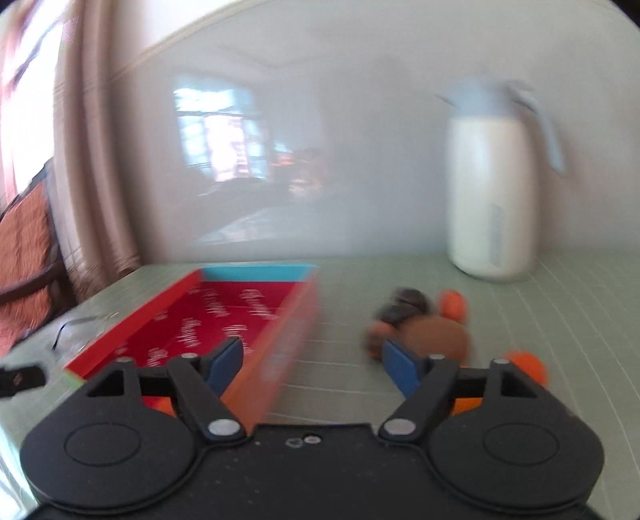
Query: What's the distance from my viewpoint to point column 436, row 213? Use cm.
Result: about 45.8cm
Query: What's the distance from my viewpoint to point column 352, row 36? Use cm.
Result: about 38.0cm
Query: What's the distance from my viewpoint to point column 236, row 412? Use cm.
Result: about 16.2cm
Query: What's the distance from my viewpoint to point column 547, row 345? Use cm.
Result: about 21.2cm
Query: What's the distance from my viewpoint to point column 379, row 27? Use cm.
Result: about 36.0cm
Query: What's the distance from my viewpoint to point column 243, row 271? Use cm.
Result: about 35.8cm
